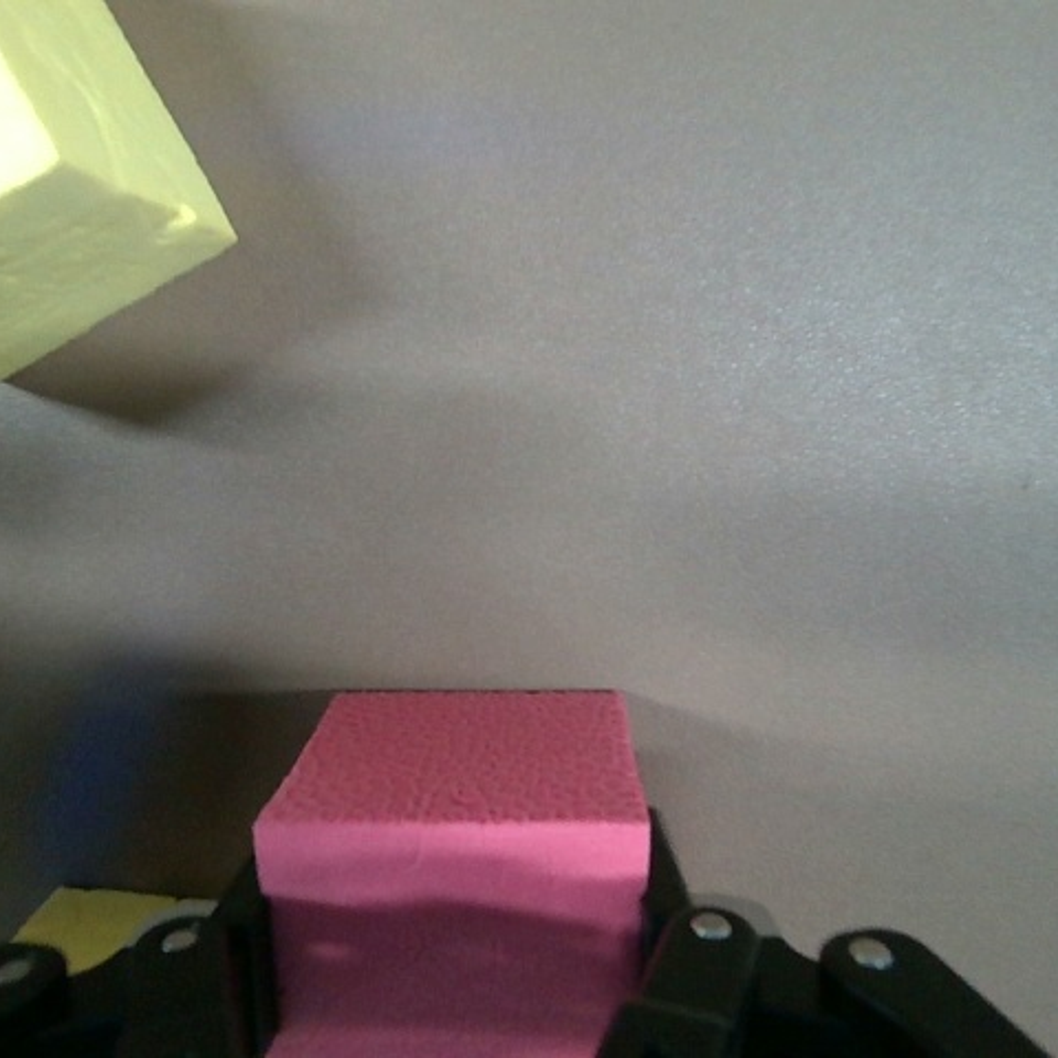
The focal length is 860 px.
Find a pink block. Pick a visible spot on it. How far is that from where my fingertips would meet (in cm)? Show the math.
Where the fingertips would meet: pixel (469, 843), depth ≈ 16.4 cm
Pink block: pixel (455, 836), depth ≈ 12.0 cm
Forward = object depth - fingertip depth = 12.0 - 16.4 = -4.4 cm
Right of the fingertips ≈ 0.1 cm
Down from the fingertips ≈ -1.7 cm
Distance = sqrt(forward^2 + right^2 + down^2) = sqrt((-4.4)^2 + 0.1^2 + (-1.7)^2) = 4.7 cm
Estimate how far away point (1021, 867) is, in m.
0.185
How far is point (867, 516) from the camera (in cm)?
17.4
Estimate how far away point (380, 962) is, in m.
0.124
